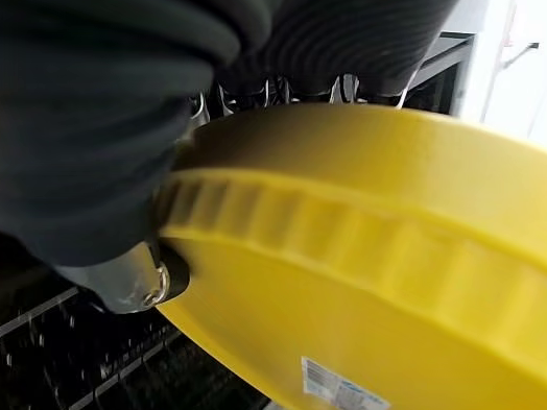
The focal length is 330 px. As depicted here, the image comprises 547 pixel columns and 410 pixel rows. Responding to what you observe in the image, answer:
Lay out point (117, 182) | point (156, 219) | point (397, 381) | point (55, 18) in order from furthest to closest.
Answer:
point (397, 381) > point (156, 219) > point (117, 182) > point (55, 18)

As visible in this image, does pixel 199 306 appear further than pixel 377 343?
Yes

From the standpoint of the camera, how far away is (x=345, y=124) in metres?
0.068

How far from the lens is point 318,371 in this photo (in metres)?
0.145

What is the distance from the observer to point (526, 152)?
0.056m

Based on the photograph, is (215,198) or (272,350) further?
(272,350)

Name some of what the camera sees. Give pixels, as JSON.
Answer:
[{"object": "plate", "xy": [409, 278]}]

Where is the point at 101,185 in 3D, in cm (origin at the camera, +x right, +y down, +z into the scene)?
(-3.0, -0.3, 5.8)

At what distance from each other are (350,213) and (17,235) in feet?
0.216

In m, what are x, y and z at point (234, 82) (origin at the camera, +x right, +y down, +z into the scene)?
(-0.011, -0.033, 0.092)

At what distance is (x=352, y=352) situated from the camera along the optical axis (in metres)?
0.113

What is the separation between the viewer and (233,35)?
0.056m

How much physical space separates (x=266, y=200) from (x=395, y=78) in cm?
5.0

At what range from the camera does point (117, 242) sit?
7.2 centimetres

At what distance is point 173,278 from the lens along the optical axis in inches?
4.08

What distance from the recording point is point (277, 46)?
7.5 centimetres

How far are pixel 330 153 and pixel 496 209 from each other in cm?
2.9
